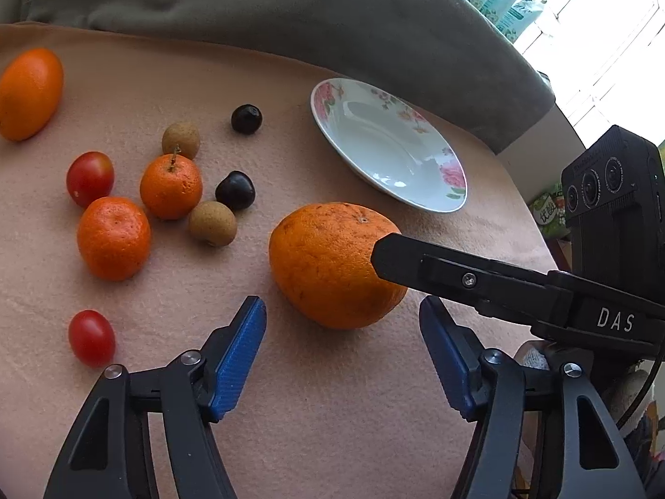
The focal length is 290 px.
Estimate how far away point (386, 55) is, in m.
0.304
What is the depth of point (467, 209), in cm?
31.0
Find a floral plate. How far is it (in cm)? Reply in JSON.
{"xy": [379, 135], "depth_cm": 29.5}
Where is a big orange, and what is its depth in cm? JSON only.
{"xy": [112, 228], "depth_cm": 9.6}
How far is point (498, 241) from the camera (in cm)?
31.2
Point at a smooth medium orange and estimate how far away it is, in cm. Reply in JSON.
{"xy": [322, 245], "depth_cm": 12.1}
